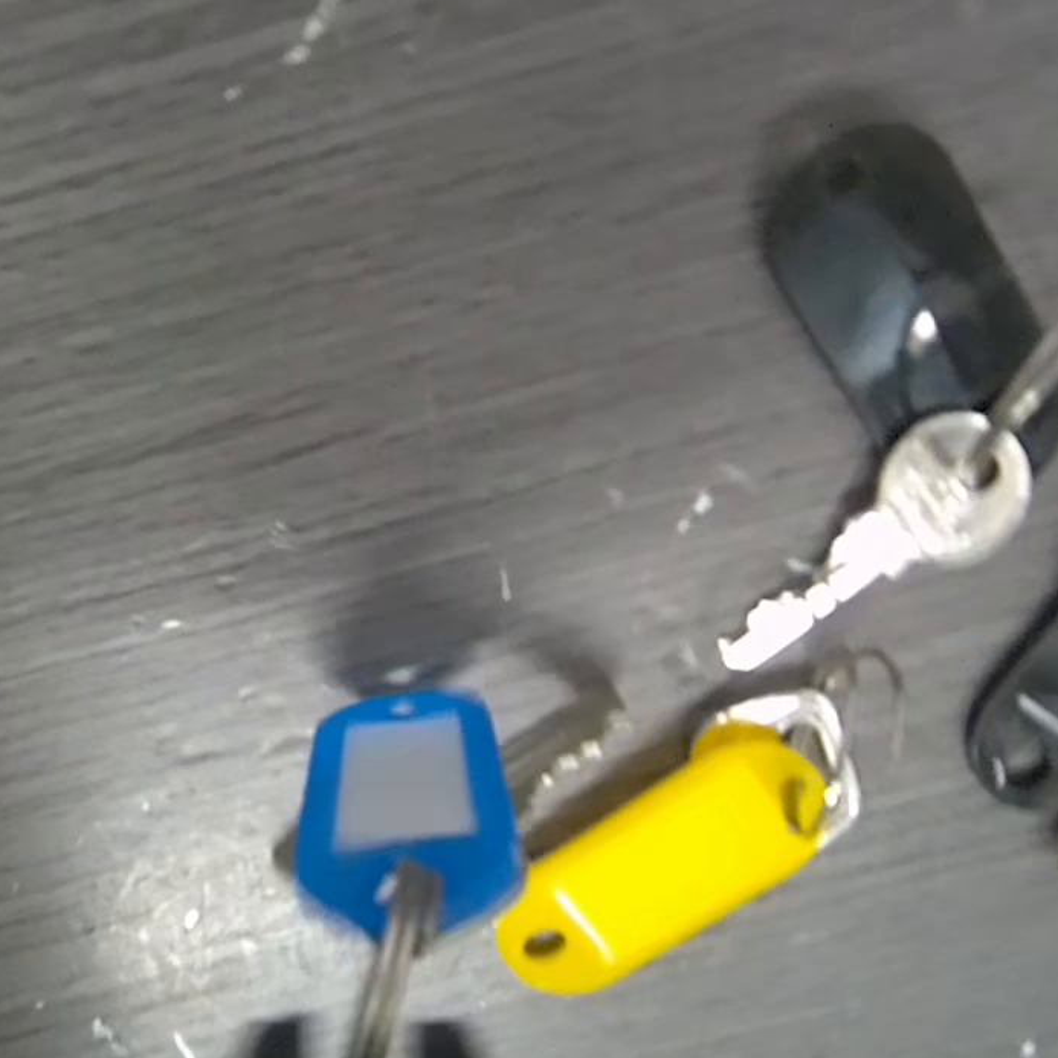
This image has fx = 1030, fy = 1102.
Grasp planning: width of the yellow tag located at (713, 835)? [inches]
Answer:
It's about 0.8 in across.
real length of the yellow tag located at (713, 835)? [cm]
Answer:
Roughly 4.7 cm.
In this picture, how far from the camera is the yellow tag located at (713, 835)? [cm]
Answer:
Approximately 13.1 cm.
